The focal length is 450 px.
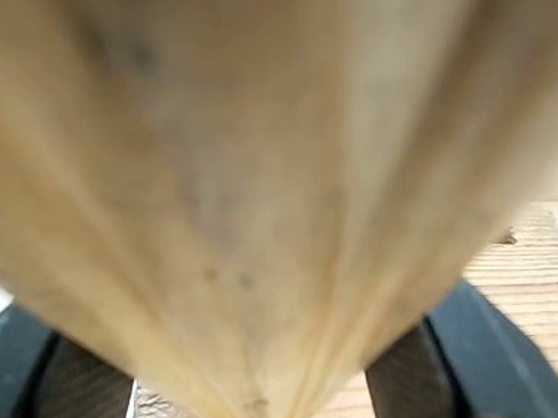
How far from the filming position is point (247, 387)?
76 mm

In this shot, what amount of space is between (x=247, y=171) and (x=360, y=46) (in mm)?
16

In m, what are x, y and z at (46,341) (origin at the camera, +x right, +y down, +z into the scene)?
(-0.033, 0.019, 0.064)

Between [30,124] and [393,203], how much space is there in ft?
0.12

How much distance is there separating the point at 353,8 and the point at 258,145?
1.5cm

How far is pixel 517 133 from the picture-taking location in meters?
0.05

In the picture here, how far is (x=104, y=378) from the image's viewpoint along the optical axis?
74mm

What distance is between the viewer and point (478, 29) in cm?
4.0

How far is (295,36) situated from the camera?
0.124 feet

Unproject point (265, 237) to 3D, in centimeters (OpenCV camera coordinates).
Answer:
(-0.2, 0.3, 5.3)

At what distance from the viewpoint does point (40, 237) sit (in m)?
0.05

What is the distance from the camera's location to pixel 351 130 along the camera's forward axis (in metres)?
0.04

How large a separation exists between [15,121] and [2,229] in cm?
1.6

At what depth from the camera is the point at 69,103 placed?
40mm

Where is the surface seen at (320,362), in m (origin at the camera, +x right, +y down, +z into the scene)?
(0.007, 0.025, 0.074)

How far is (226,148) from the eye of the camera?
0.145ft

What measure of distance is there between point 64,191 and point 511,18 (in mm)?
45
